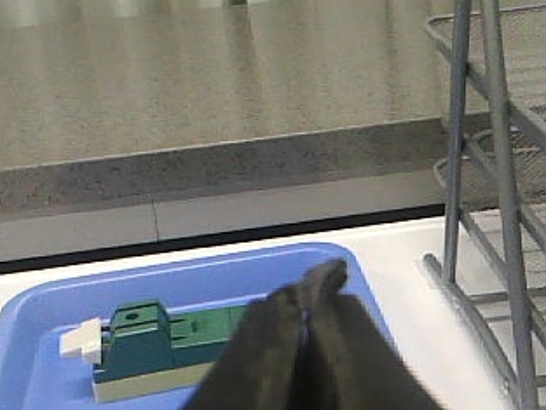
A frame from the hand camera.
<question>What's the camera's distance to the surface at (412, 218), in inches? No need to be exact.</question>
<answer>It's roughly 30 in from the lens.</answer>
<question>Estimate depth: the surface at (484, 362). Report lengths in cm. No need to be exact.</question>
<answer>Roughly 56 cm from the viewpoint.</answer>
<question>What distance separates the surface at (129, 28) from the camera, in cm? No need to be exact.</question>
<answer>Around 119 cm.</answer>
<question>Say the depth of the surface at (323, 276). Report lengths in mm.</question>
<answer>Depth: 128 mm.</answer>
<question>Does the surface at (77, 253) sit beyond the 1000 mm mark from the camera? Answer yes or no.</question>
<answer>no</answer>
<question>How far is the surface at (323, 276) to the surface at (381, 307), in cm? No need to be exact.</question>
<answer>Best guess: 52 cm.</answer>
